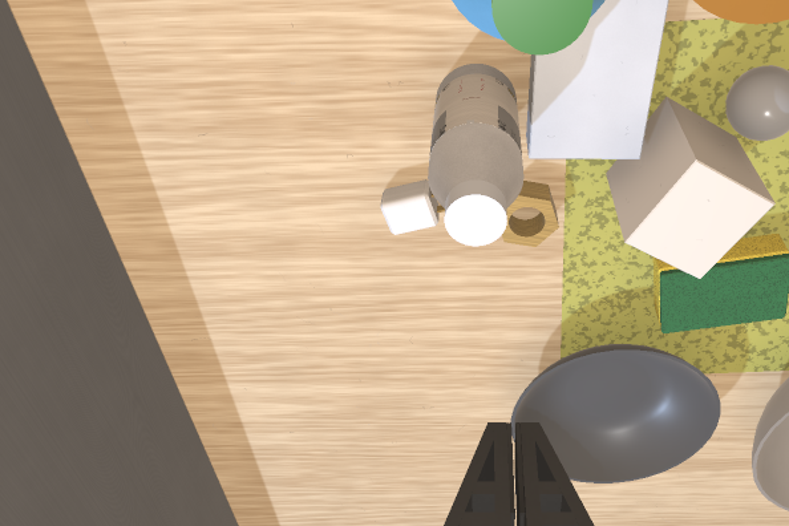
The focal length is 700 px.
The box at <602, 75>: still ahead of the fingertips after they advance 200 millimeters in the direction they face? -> Yes.
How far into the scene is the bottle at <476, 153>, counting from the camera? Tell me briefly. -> 342 millimeters.
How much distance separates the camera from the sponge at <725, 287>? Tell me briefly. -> Estimated at 487 millimeters.
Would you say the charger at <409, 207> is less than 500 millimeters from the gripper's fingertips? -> Yes.
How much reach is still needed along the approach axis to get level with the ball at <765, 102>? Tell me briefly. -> It's 283 millimeters.
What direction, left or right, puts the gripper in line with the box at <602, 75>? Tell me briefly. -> The answer is right.
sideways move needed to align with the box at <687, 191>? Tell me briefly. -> 106 millimeters to the right, approximately.
